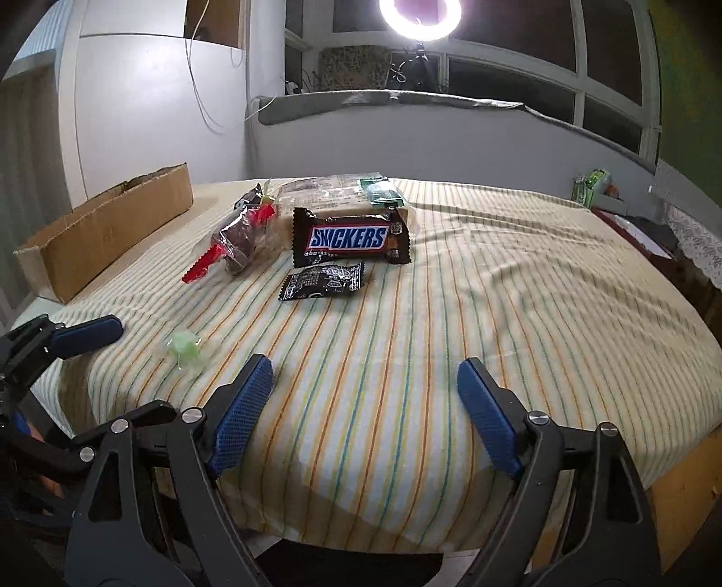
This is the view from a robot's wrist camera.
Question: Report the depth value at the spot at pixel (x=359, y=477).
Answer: Around 78 mm.

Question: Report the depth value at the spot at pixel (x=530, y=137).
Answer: Around 636 mm.

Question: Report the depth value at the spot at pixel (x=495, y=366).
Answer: Around 114 mm.

